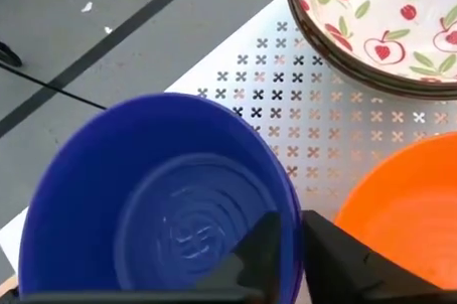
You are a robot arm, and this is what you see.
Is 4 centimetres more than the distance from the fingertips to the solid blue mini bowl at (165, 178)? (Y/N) N
